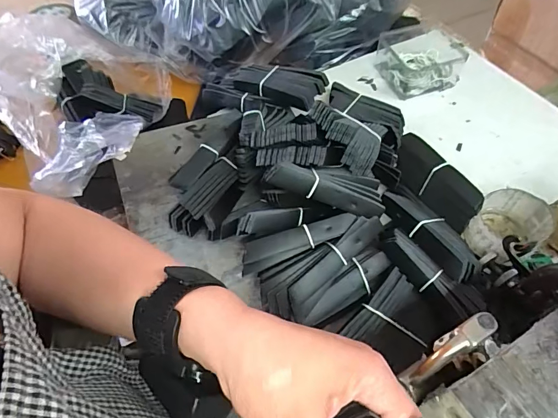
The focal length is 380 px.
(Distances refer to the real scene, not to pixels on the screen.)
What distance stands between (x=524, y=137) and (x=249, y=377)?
0.501 meters

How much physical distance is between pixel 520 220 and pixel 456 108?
0.202 metres

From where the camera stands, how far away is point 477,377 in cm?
23.2

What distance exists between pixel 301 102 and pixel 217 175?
16.1cm

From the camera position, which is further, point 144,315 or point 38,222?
point 38,222

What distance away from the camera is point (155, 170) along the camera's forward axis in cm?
50.3

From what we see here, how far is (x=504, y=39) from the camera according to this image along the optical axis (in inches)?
59.00

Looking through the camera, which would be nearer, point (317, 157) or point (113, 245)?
point (113, 245)

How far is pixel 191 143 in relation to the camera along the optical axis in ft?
1.736

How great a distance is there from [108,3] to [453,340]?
693 mm

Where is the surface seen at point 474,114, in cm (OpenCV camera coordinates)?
(27.6, -13.3, 54.1)

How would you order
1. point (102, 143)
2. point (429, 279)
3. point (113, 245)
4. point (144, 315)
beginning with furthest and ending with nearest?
point (102, 143)
point (429, 279)
point (113, 245)
point (144, 315)

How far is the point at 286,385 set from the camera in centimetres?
18.0

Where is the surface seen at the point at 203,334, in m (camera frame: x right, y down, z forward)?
(-0.039, 0.065, 0.200)

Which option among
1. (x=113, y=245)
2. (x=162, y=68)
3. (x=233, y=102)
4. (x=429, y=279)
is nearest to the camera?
(x=113, y=245)

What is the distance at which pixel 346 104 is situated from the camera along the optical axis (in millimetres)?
543

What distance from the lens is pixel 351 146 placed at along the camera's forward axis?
38.4 cm

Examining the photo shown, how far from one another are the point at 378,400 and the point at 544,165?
17.35 inches

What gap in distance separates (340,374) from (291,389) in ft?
0.083

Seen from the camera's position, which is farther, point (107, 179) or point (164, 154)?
point (107, 179)

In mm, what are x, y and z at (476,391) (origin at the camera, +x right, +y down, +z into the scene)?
(119, 110, 231)

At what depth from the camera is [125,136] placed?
48.9cm

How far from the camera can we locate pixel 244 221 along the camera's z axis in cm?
39.4
